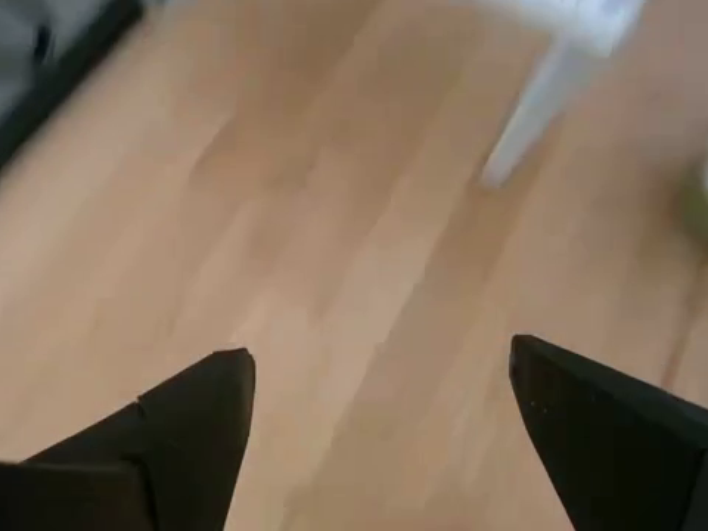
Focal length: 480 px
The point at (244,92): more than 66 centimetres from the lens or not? Nope.
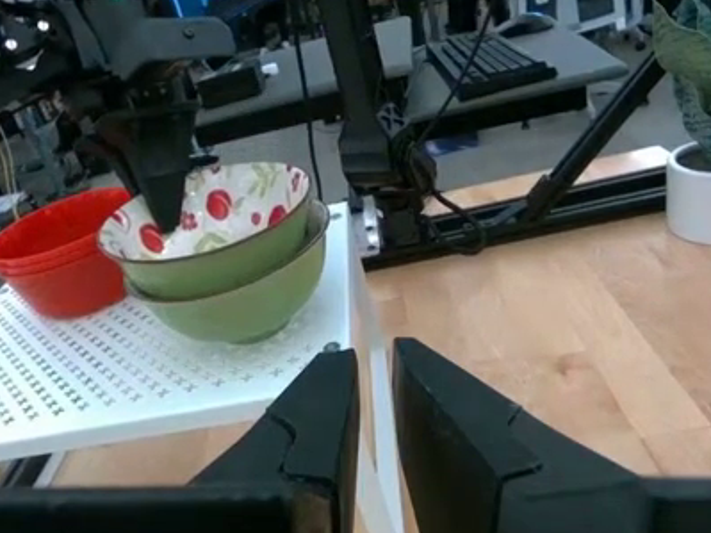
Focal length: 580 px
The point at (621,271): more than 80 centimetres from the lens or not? Nope.
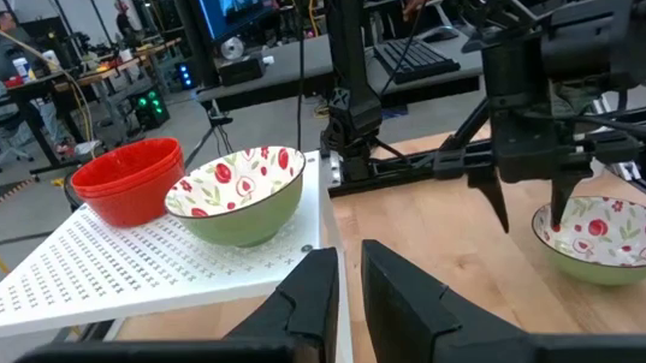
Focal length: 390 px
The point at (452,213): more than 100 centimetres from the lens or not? Nope.
